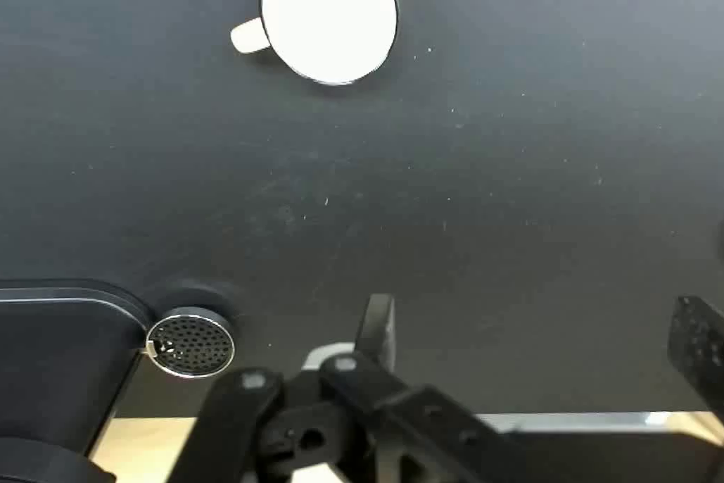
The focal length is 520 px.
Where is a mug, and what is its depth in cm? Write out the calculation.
Pixel: (331, 36)
Opposite edges: (231, 42), (393, 42)
Apparent size = 393 - 231 = 162 px
True size: about 12.0 cm
Depth = focal length * true size / apparent size = 520 * 12.0 / 162 = 38.5 cm
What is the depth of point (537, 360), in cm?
70.2
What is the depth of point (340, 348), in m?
0.628
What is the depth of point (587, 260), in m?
0.620
